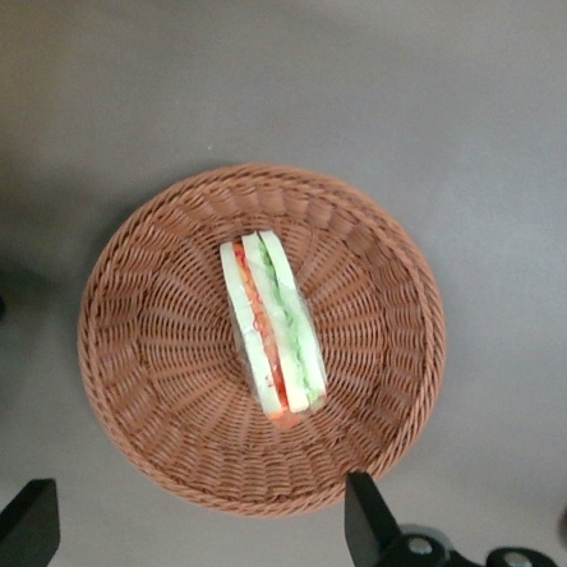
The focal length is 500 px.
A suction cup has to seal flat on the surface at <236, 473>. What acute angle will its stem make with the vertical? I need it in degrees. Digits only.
61
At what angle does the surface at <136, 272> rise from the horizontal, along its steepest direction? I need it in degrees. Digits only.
63
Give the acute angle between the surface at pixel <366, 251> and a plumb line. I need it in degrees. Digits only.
26
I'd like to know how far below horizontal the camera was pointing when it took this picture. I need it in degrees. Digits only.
81
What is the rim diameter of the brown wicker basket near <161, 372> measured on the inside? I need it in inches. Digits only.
10.8
